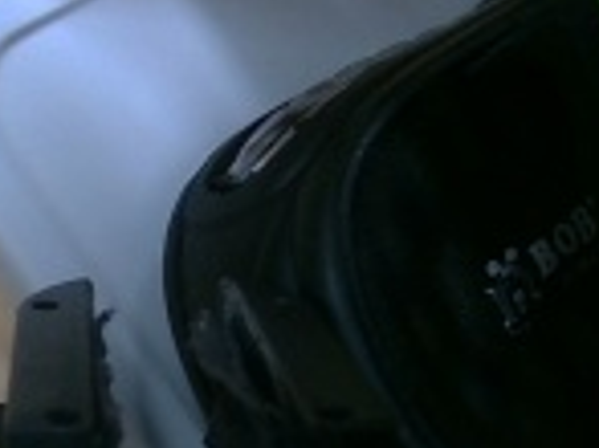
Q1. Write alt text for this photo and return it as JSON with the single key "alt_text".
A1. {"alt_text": "A dim close-up of a rounded black object with pale lettering, with gripper fingers near it and a pale surface behind."}

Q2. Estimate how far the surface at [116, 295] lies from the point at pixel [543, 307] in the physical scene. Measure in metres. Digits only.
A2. 0.059

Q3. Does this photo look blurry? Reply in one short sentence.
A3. Yes, the photo looks blurry.

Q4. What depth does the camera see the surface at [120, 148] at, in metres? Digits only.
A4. 0.136

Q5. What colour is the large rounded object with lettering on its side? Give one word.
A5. Black

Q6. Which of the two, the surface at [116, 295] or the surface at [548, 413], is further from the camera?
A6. surface at [116, 295]

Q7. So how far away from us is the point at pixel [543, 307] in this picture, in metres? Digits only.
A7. 0.098

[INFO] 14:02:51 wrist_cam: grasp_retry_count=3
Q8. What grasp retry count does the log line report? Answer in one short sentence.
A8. The grasp retry count is 3.

